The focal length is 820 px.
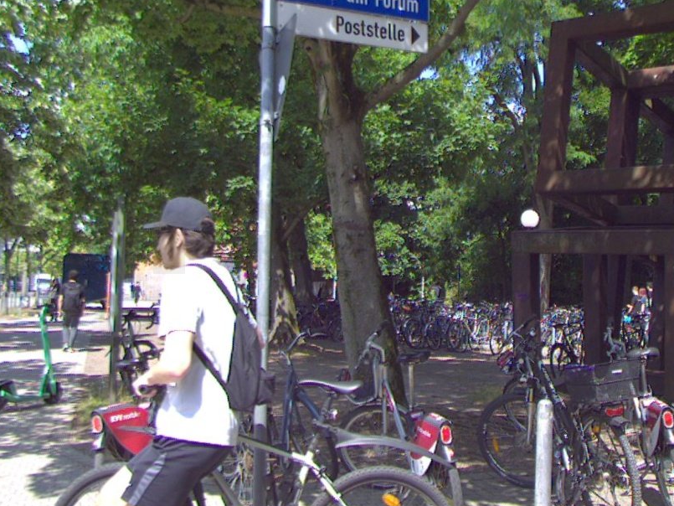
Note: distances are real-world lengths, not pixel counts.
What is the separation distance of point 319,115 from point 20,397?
6.14 meters

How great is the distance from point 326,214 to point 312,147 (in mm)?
611

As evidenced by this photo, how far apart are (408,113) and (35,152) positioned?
25.9 feet

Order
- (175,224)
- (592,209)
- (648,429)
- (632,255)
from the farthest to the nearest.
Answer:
(175,224)
(592,209)
(632,255)
(648,429)

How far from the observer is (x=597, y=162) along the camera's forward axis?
11.9m

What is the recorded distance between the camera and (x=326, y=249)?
7789 mm

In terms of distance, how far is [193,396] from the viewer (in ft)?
9.59

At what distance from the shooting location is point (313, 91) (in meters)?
7.62

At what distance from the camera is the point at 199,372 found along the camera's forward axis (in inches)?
117

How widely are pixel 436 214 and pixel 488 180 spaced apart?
4704mm

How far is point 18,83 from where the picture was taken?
58.0 feet

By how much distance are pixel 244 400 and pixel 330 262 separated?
15.9 feet

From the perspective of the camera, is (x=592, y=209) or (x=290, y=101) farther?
(x=290, y=101)

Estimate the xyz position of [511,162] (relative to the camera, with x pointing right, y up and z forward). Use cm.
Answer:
(681, 340, 3182)

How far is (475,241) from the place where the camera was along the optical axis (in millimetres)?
43566

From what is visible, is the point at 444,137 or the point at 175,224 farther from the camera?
the point at 175,224

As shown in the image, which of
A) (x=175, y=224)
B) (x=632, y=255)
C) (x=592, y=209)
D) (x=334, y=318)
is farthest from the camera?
(x=175, y=224)

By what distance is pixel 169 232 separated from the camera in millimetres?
45397

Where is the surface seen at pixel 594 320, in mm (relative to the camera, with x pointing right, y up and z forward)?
(3667, -914, 11467)

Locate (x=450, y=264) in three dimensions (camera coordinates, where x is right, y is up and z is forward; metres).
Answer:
(5.65, -0.55, 40.30)

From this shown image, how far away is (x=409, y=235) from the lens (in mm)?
46743

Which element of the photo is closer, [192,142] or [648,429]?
[648,429]

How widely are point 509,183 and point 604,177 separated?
26816mm
